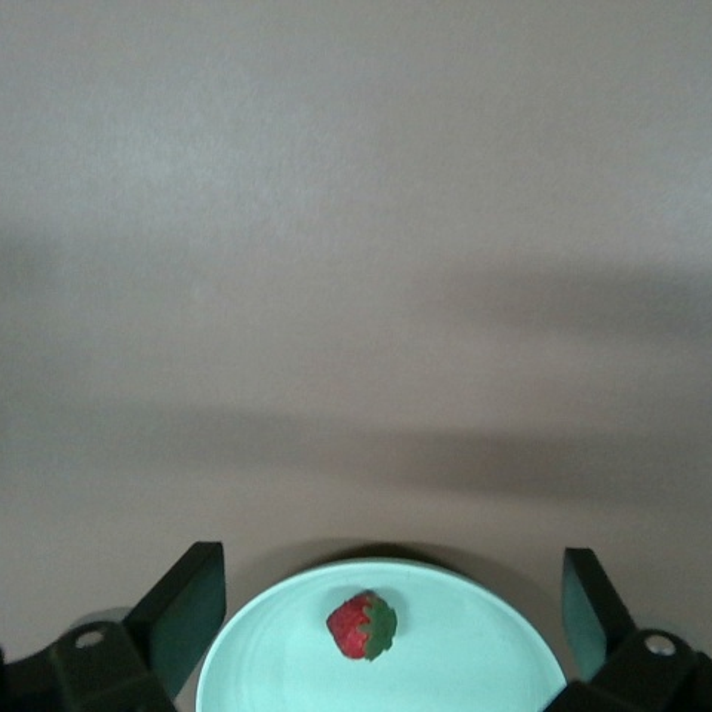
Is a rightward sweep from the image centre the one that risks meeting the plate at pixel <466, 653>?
yes

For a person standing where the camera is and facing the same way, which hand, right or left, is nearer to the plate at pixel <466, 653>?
right

